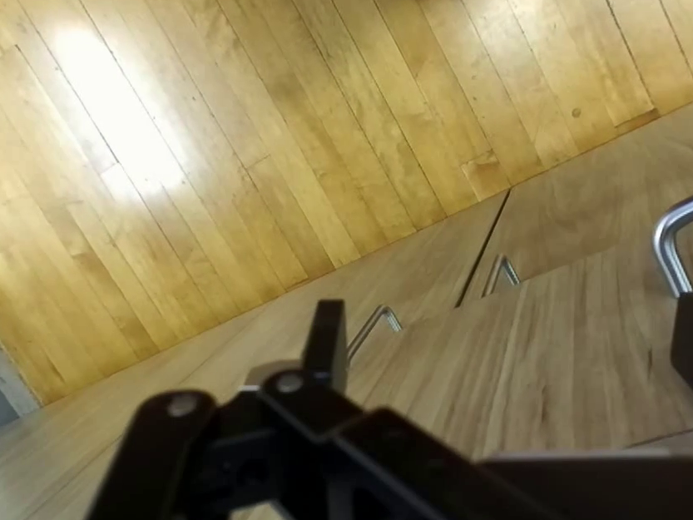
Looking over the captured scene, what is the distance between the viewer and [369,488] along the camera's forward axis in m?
0.09

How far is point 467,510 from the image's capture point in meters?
0.07

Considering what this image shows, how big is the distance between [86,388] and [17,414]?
277 mm

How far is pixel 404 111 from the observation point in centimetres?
93.7

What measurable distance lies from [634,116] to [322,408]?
859 millimetres

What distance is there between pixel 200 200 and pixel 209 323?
0.24m

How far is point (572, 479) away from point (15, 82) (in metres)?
1.29

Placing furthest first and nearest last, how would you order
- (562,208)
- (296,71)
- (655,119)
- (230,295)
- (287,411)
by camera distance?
(230,295), (296,71), (655,119), (562,208), (287,411)

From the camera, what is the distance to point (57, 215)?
1231 millimetres

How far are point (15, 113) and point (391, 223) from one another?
740mm

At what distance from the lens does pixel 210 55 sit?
1.02 metres

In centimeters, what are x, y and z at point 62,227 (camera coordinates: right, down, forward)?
(-54.9, -6.3, 123.6)

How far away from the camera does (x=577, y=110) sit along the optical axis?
0.85 meters

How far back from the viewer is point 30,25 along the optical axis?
3.646 ft

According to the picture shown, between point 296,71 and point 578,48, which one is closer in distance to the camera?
point 578,48

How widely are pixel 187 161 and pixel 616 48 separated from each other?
0.71 metres

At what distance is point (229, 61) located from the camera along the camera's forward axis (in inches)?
39.74

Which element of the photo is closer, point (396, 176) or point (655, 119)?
point (655, 119)

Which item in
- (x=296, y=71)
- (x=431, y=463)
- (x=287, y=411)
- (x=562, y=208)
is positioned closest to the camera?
(x=431, y=463)

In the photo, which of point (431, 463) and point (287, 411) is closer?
point (431, 463)

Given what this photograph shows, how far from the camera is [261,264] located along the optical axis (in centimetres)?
111.5

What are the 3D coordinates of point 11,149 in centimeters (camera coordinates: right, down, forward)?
(-63.4, -21.0, 121.3)

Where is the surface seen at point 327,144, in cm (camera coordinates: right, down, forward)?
(-3.0, -18.8, 99.7)
